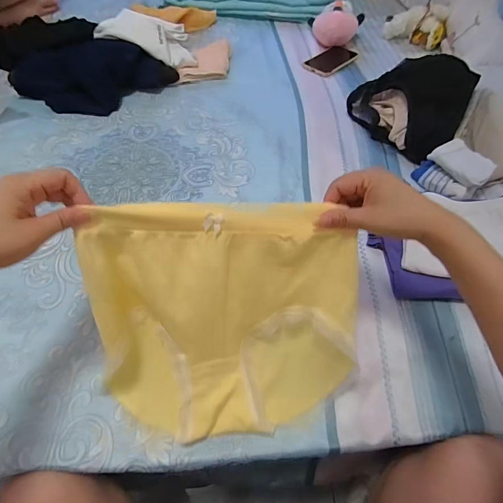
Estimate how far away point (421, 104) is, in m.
0.625
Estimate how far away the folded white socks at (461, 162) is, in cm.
58.8
